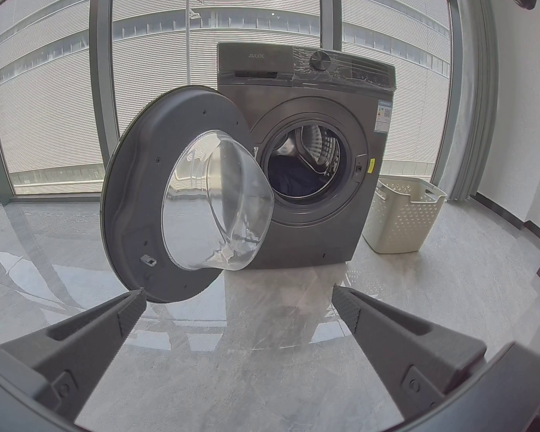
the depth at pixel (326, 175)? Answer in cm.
Pixel (326, 175) sits about 76.6cm away.
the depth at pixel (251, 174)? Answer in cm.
Pixel (251, 174) sits about 43.4cm away.
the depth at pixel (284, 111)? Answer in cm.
Pixel (284, 111) sits about 54.0cm away.
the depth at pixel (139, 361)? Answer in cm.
Pixel (139, 361) sits about 45.5cm away.
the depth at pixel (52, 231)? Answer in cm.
Pixel (52, 231) sits about 80.7cm away.
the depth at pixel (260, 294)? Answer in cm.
Pixel (260, 294) sits about 76.0cm away.
